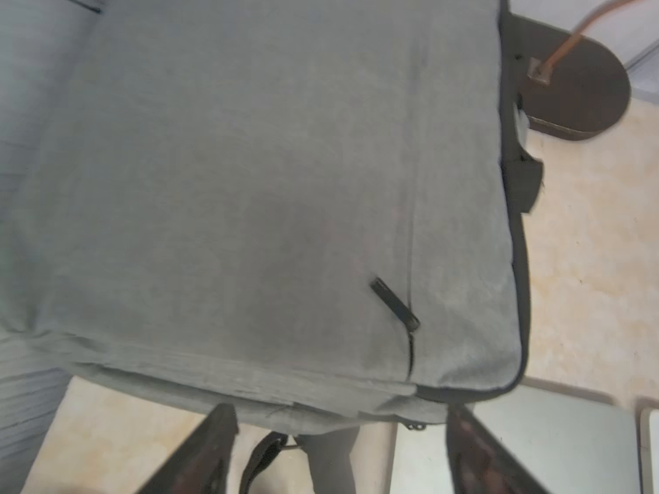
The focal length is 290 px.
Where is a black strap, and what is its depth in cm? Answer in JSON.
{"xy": [328, 449], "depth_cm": 23.2}
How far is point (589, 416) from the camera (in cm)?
25.6
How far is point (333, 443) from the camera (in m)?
0.233
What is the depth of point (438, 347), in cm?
17.7
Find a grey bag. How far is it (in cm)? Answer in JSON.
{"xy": [284, 180], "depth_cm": 19.2}
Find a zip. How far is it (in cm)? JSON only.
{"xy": [401, 310], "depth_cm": 17.6}
